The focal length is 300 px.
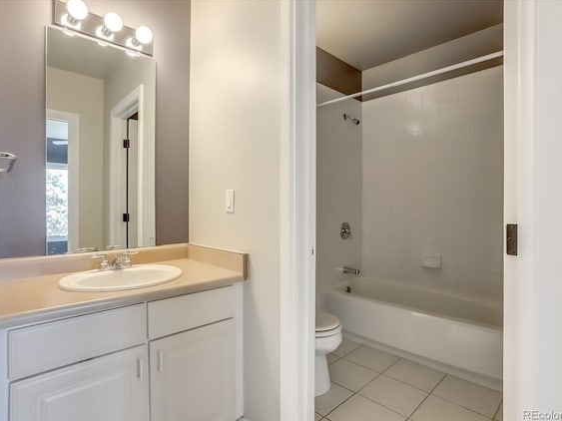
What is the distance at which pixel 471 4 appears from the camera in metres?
2.22

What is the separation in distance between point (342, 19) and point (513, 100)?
1.97 m

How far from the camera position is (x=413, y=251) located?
114 inches

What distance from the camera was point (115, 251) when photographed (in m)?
1.59

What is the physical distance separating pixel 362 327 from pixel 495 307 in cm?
100

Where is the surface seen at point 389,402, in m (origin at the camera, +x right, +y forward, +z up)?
(0.63, 1.78, -1.13)

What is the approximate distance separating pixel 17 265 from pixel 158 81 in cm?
123

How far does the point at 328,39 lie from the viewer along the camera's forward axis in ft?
8.47

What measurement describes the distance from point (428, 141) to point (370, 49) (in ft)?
3.25

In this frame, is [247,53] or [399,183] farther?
[399,183]

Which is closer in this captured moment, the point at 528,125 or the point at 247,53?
the point at 528,125

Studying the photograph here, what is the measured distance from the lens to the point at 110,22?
154 cm

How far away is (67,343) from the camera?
98 cm

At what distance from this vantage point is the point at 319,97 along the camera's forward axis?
8.40 ft

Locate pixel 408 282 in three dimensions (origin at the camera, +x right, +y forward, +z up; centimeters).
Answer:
(121, 290, -69)

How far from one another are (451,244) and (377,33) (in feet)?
6.31

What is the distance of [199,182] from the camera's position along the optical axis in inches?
71.1

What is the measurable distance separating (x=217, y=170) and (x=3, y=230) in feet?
3.31

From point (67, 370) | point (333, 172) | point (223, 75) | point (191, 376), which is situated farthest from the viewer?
point (333, 172)

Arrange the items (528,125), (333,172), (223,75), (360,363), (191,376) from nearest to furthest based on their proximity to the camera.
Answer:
(528,125), (191,376), (223,75), (360,363), (333,172)

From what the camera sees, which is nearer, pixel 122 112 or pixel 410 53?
pixel 122 112

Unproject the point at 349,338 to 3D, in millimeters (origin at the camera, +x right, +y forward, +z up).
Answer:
(586, 2597, -1103)

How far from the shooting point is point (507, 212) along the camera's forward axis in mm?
789
